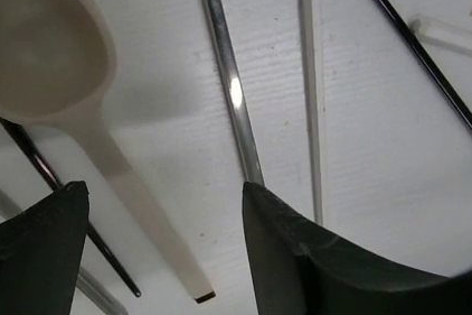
If I stand where the camera is, which way do I move my hand to go from the black chopstick @ (415, 46) to the cream short-handled spoon @ (27, 38), right or left? Answer: left
Sweeping the black chopstick @ (415, 46) farther from the cream short-handled spoon @ (27, 38): fingers go on which side of the black chopstick @ (415, 46), left or right, in the camera view? Answer: left
